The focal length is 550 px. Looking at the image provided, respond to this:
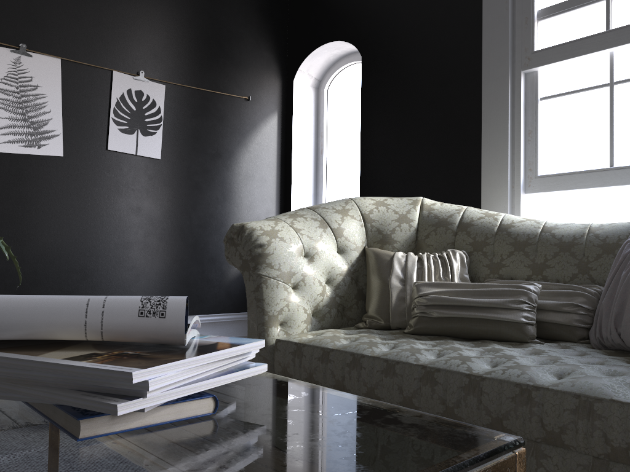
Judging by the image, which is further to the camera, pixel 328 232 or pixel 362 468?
pixel 328 232

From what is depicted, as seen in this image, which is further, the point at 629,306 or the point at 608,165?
the point at 608,165

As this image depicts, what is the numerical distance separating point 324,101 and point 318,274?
2.83 metres

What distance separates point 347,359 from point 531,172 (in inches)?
72.2

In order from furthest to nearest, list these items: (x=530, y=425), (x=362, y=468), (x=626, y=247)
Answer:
(x=626, y=247) → (x=530, y=425) → (x=362, y=468)

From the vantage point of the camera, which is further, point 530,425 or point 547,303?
point 547,303

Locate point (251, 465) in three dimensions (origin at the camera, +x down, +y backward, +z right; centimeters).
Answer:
(20, -49, -6)

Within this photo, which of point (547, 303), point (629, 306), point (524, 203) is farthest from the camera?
point (524, 203)

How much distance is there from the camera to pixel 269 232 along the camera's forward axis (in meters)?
2.55

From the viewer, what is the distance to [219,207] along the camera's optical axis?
447 centimetres

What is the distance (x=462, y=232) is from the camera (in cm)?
278

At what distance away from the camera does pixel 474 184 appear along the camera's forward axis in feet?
11.6

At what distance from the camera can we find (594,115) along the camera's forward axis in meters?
2.97

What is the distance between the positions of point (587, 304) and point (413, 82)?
227 centimetres

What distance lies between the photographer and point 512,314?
2.13 meters

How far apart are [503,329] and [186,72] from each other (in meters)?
3.25

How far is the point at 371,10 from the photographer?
4.24 meters

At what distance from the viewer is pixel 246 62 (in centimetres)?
467

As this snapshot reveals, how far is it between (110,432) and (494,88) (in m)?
3.23

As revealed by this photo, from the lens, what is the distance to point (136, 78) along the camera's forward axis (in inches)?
156

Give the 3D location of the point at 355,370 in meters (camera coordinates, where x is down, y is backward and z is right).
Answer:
(0.45, -2.00, 0.15)

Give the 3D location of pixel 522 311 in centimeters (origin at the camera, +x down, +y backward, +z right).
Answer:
(25, -214, 81)

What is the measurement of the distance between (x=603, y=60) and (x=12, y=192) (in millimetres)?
3559
